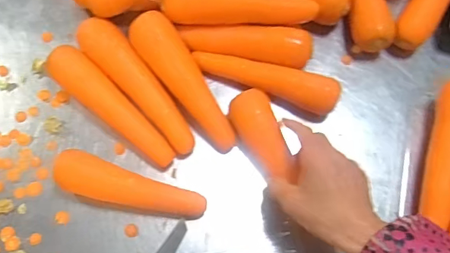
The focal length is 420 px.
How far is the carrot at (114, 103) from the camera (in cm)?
51.7
